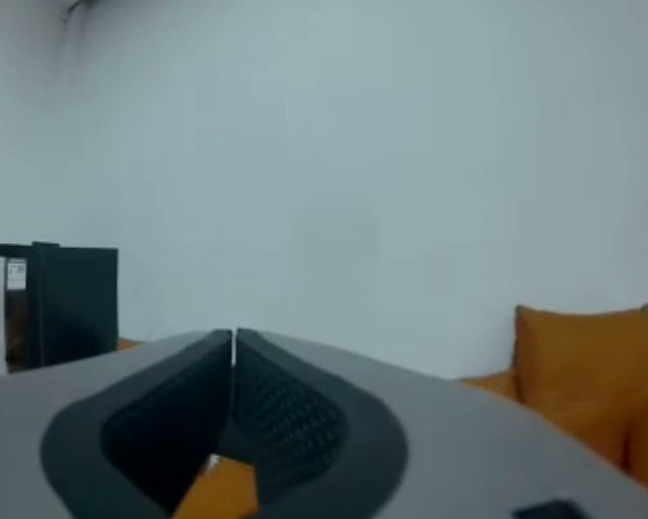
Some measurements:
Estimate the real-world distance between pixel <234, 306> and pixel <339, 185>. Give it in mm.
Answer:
~497 mm
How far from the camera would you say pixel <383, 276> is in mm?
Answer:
~843 mm
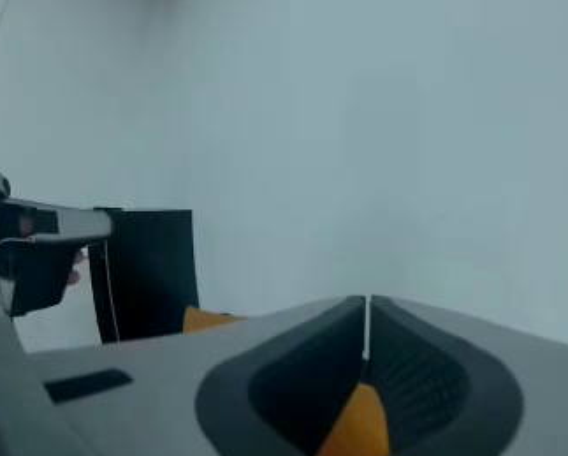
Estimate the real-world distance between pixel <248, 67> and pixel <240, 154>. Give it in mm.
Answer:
~302 mm
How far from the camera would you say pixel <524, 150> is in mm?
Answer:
~339 mm
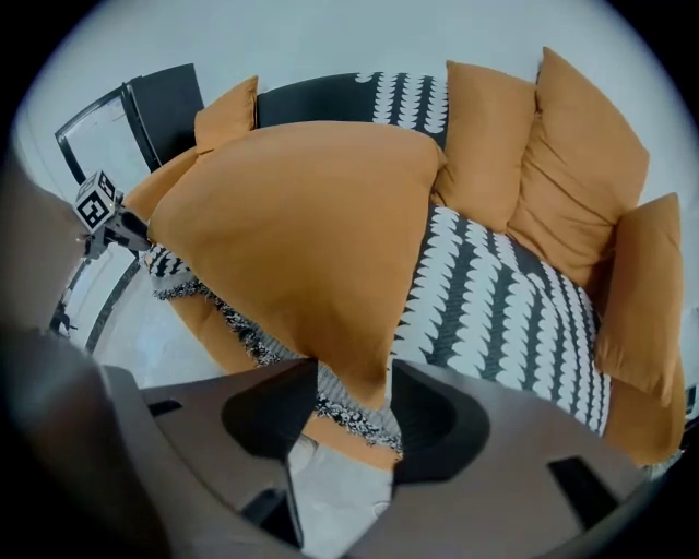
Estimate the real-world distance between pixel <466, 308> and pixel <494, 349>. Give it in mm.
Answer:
~56 mm
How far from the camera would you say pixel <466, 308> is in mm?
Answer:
~165 mm
